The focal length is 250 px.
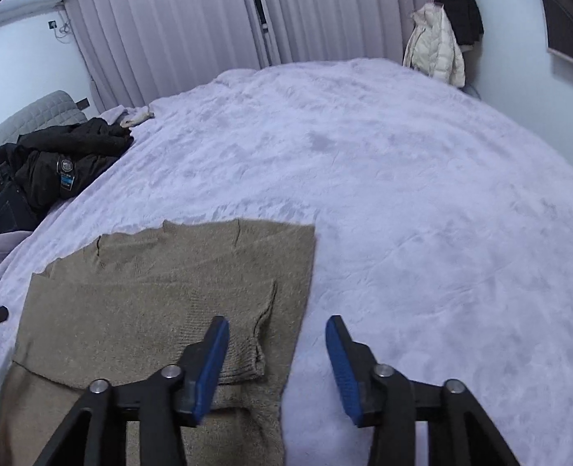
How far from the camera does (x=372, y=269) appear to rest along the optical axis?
0.20 meters

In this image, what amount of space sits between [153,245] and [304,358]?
0.723 feet

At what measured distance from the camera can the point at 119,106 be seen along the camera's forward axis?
1086 mm

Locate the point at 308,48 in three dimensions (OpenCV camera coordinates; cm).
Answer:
(15.4, -121.7, 133.7)

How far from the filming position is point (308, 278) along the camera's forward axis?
0.633 feet

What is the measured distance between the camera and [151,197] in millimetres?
360

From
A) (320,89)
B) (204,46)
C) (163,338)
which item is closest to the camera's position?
(163,338)

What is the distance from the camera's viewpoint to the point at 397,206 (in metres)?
0.24

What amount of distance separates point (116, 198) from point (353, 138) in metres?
0.42

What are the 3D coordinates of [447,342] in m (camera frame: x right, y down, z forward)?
(0.112, 0.071, 0.136)

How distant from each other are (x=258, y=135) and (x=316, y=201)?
23.7cm

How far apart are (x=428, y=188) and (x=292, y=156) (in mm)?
185

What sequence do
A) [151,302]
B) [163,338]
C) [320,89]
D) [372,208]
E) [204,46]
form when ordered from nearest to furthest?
[163,338]
[151,302]
[372,208]
[320,89]
[204,46]

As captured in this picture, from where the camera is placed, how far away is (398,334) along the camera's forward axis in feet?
0.49

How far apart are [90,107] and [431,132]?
7.718 ft

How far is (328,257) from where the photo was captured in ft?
0.70

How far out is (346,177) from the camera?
28.8 centimetres

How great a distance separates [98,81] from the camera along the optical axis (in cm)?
139.6

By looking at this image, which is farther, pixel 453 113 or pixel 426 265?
pixel 453 113

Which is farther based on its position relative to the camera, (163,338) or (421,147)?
(421,147)

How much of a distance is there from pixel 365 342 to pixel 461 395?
0.10m

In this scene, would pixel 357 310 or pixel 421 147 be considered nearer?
pixel 357 310

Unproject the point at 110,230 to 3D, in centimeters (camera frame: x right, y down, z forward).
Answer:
(-27.2, -1.0, 32.5)
